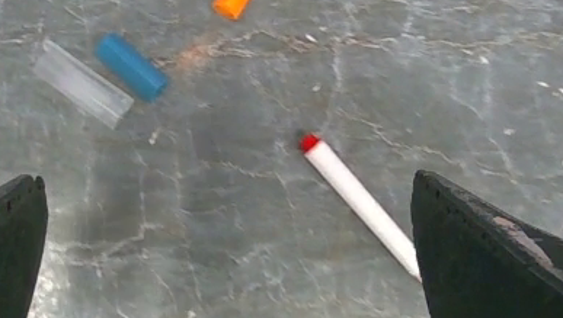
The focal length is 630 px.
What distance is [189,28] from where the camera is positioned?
0.26 meters

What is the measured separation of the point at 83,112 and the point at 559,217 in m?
0.21

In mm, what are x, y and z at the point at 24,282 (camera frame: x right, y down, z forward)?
(-54, 26, 130)

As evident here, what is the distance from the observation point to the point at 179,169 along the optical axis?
0.25 meters

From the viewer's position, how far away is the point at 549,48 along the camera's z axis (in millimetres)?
292

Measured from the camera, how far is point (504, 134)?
0.28 metres

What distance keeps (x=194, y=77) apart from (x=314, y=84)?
0.05m

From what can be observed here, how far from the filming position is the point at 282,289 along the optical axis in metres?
0.26

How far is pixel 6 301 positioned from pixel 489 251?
89mm

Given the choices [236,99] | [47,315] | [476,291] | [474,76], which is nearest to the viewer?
[476,291]

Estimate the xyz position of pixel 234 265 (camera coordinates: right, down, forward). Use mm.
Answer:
(-19, 42, 253)

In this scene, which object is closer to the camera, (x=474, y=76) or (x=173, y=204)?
(x=173, y=204)

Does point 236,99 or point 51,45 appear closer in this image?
point 51,45

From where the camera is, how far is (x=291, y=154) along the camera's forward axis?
262mm

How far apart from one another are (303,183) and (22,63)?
0.12m

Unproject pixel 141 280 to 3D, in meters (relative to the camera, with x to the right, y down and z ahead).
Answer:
(-0.055, 0.047, 0.245)

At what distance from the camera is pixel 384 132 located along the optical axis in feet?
0.89

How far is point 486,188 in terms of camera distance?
0.28 m

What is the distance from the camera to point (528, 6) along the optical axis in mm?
292

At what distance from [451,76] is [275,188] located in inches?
3.68

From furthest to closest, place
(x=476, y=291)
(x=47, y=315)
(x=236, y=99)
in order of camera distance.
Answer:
(x=236, y=99)
(x=47, y=315)
(x=476, y=291)

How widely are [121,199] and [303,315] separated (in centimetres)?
8.6

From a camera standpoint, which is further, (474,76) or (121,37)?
(474,76)
